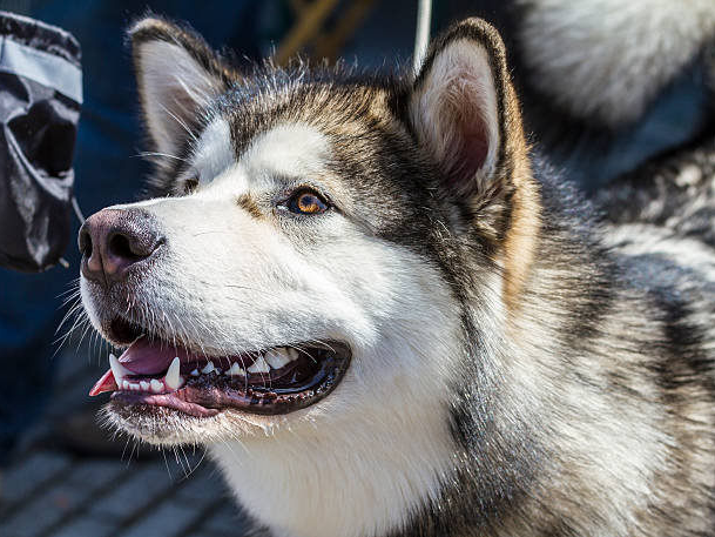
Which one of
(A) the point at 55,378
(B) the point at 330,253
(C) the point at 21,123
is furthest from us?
(A) the point at 55,378

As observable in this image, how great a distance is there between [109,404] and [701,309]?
59.4 inches

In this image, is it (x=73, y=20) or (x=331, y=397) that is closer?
(x=331, y=397)

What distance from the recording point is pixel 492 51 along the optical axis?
1669 mm

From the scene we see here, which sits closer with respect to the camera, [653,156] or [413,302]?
[413,302]

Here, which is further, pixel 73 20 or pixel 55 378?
pixel 55 378

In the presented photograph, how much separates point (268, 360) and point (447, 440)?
1.35 ft

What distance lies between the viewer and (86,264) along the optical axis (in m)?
1.70

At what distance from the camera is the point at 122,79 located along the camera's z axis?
133 inches

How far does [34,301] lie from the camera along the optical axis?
3.24m

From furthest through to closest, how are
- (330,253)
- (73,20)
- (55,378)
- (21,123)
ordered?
(55,378) → (73,20) → (21,123) → (330,253)

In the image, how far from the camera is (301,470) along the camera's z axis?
6.21 ft

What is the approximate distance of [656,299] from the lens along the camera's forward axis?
7.33ft

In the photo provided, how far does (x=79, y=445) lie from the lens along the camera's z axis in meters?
3.76

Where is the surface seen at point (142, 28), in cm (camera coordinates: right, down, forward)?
(-54, -60, 219)

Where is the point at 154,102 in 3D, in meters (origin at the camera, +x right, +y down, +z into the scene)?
(-0.54, -0.44, 2.33)

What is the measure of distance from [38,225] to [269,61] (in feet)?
2.49

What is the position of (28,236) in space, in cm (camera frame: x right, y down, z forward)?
(-84, -8, 222)

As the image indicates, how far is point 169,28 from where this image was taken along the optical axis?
2.20 m

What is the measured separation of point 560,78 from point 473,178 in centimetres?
140

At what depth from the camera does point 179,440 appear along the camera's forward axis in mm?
1744

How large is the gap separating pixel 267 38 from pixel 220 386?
152 inches

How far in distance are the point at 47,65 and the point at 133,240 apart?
801 millimetres
